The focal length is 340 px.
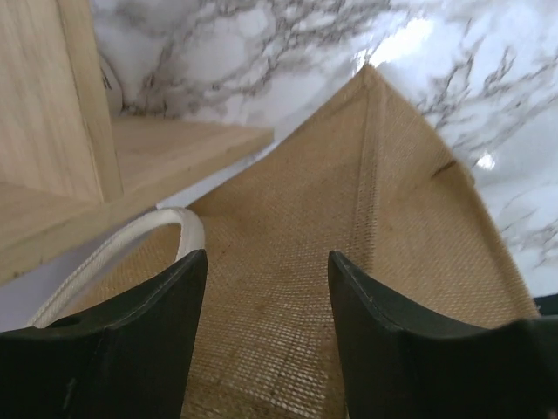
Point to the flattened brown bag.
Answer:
(391, 217)

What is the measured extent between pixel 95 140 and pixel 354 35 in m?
0.232

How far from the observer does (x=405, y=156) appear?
0.256m

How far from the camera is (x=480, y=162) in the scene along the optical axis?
0.292 m

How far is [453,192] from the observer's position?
27.0cm

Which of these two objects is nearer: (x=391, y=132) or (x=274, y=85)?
(x=391, y=132)

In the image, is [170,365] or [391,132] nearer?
[170,365]

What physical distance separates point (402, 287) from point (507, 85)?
7.52 inches

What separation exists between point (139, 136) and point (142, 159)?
0.081m

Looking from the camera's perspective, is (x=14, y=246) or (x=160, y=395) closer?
(x=160, y=395)

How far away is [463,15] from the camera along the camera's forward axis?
257 millimetres

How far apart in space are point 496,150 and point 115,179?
0.950ft

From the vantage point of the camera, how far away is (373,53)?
291 mm

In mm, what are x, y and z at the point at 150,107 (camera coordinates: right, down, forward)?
(-156, -126, 405)

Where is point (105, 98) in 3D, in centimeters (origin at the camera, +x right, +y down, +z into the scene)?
(-8.4, -5.5, 16.2)

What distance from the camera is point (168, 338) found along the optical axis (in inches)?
3.84

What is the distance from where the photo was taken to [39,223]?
0.500ft

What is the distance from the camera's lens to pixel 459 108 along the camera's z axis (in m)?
0.282
